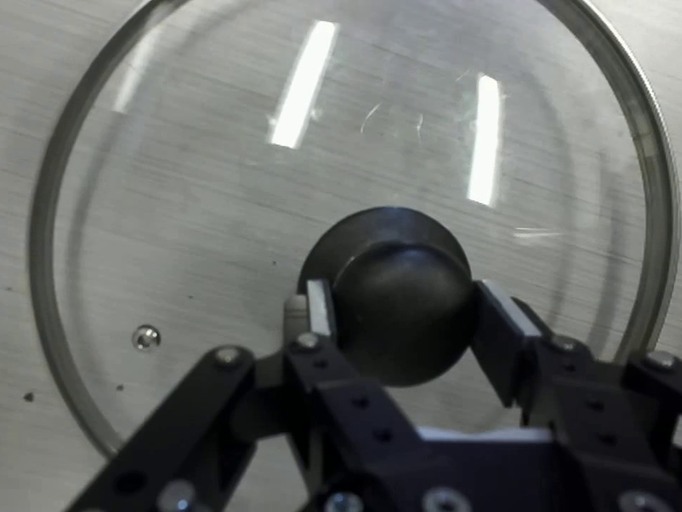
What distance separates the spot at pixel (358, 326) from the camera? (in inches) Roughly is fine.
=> roughly 6 in
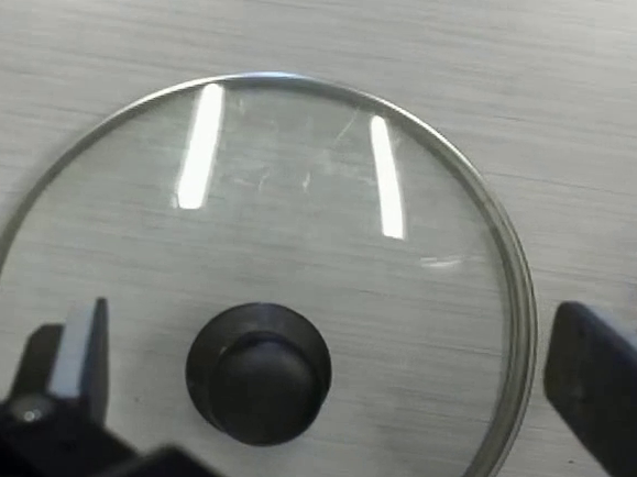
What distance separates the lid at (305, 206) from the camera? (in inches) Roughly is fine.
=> roughly 14 in
